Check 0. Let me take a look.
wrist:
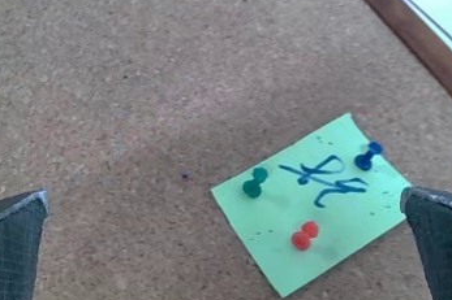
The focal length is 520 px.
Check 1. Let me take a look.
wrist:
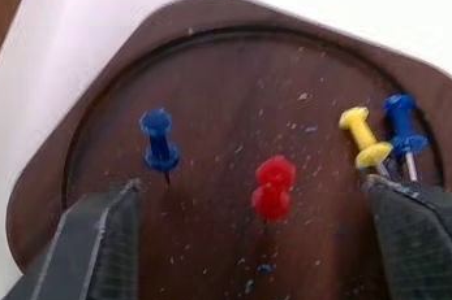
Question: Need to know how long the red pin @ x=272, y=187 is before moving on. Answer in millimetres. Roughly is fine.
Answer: 14 mm

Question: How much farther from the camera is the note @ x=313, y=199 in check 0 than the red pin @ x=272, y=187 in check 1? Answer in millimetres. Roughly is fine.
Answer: 98 mm

